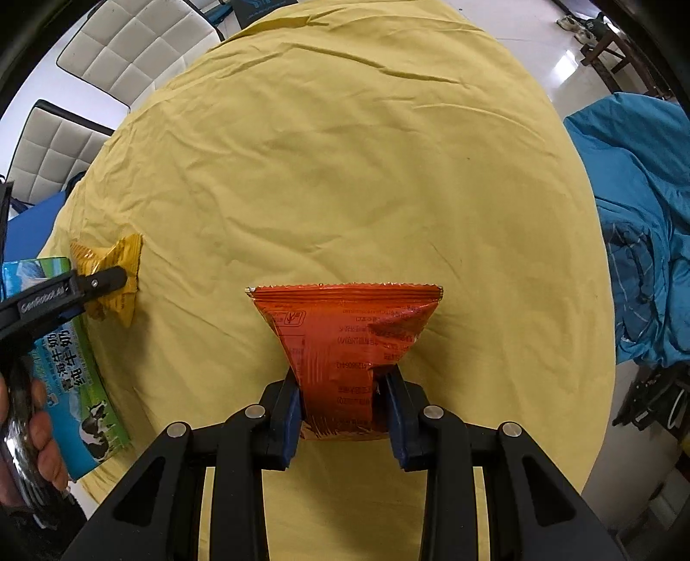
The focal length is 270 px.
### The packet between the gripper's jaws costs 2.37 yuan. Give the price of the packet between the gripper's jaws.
2.37 yuan

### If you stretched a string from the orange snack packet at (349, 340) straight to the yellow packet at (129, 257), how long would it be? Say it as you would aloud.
two hundred five millimetres

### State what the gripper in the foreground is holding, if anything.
The gripper is holding a shiny red-orange packet.

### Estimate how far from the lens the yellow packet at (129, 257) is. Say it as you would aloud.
one hundred seventy millimetres

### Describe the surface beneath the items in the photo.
The items are on a table covered with a wrinkled yellow cloth.

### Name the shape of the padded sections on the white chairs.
Roughly square

